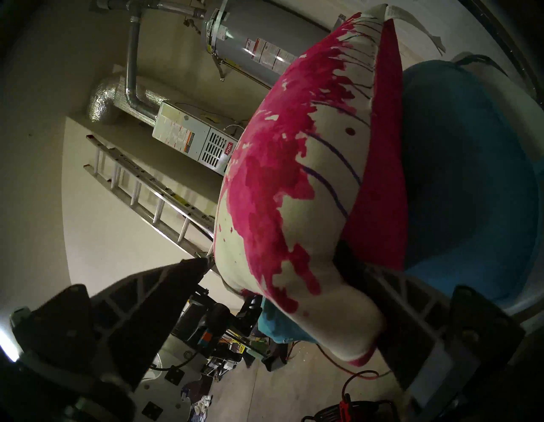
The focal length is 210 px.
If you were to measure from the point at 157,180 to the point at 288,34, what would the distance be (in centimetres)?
166.2

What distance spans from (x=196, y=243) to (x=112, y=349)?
2127mm

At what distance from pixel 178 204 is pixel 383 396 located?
186.2 centimetres

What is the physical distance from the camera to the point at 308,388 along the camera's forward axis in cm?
123.4

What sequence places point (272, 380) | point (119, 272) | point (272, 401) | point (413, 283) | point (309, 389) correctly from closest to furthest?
point (413, 283)
point (309, 389)
point (272, 401)
point (272, 380)
point (119, 272)

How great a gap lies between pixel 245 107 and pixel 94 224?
227.2 cm

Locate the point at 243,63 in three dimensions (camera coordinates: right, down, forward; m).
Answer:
(-0.225, -1.247, 1.703)

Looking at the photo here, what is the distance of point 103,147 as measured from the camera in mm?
1827

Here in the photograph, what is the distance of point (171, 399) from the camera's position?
0.202 meters

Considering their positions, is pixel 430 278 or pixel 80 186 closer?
pixel 430 278

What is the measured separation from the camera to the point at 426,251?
5.65 inches

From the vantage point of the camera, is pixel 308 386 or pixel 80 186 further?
pixel 80 186

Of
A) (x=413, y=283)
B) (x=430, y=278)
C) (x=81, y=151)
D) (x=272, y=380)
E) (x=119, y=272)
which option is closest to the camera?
(x=413, y=283)

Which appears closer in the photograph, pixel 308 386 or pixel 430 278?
pixel 430 278

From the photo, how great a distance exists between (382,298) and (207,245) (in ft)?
6.880

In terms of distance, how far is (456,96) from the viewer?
17.7cm

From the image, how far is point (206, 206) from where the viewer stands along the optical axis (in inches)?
79.08

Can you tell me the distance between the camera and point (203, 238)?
200.5 cm

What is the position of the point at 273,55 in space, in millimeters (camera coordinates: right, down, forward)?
(32, -1209, 1544)

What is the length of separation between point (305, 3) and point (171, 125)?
4.789 ft

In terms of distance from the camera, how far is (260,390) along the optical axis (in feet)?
5.724

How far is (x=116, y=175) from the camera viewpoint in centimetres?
189.7

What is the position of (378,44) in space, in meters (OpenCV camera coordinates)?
(0.119, -0.176, 0.193)
